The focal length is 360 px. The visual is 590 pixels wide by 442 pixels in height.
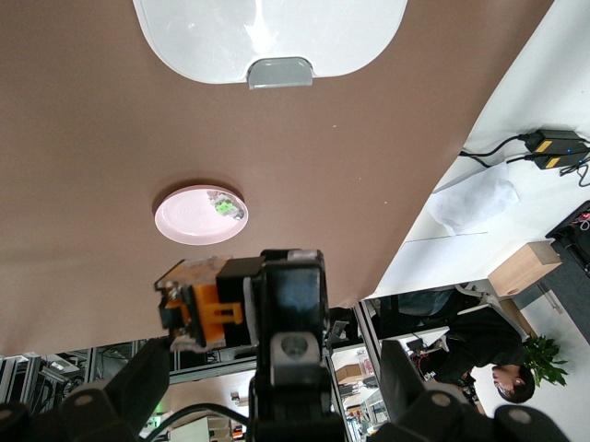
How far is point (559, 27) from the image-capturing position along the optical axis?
21.98 inches

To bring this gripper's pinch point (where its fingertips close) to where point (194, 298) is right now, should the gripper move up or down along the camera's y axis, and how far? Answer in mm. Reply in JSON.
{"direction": "up", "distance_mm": 32}

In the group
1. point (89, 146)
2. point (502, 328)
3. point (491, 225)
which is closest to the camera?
point (89, 146)

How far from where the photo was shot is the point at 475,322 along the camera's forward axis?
2.187 meters

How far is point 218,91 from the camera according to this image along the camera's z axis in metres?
0.511

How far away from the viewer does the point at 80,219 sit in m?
0.658

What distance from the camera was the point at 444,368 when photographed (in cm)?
220.5

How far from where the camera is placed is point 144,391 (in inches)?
4.94

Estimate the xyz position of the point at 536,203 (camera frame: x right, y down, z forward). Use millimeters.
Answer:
(682, -63, 1015)

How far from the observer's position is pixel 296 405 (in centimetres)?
13.5

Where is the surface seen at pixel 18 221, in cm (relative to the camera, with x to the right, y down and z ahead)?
(-49.5, -0.6, 62.8)

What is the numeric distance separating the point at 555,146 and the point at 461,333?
172.9cm

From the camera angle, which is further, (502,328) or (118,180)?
(502,328)

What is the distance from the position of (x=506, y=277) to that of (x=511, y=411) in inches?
57.11

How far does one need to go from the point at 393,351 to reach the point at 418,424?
46mm

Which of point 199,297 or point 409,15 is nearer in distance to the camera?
point 199,297

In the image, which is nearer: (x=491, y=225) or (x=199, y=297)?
(x=199, y=297)

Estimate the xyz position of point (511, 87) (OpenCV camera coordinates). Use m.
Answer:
(0.383, -0.248, 0.636)

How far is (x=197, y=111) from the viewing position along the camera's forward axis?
0.531 meters

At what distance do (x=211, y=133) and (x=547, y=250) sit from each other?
48.30 inches

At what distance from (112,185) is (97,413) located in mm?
588

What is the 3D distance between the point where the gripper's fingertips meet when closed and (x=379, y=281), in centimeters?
107.4

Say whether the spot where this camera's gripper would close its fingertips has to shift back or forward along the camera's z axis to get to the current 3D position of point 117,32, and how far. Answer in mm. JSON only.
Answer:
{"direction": "forward", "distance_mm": 256}

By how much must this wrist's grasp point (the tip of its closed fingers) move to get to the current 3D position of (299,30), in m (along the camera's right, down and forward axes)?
(0.011, -0.236, 0.154)

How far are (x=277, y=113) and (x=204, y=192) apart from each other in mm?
211

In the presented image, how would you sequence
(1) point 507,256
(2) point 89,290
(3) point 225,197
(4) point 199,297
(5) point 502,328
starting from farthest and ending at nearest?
1. (5) point 502,328
2. (1) point 507,256
3. (2) point 89,290
4. (3) point 225,197
5. (4) point 199,297

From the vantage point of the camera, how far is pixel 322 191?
747mm
